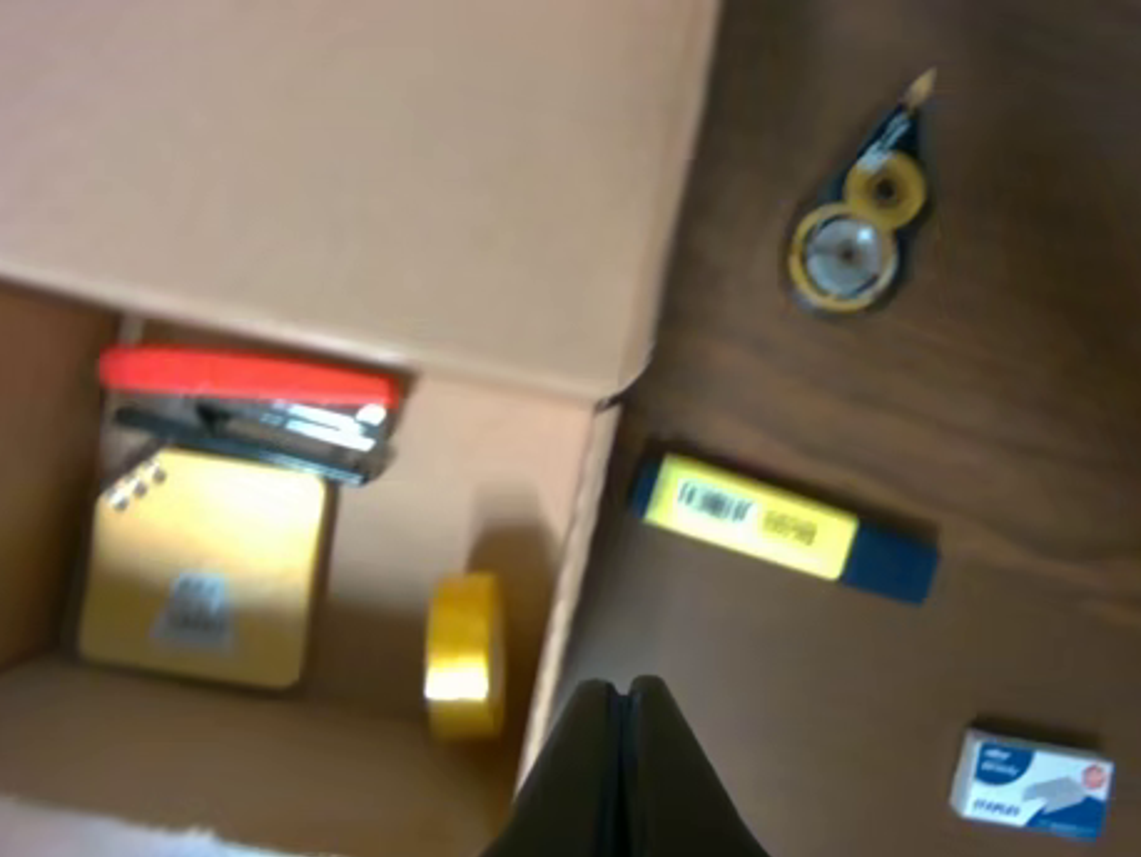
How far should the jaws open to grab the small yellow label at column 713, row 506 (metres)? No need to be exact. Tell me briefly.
Width-wise, the small yellow label at column 713, row 506 comes in at 0.03 metres.
